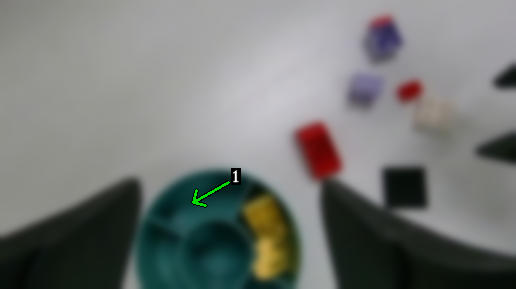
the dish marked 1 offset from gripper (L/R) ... left 5 cm
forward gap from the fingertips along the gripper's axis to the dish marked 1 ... 12 cm
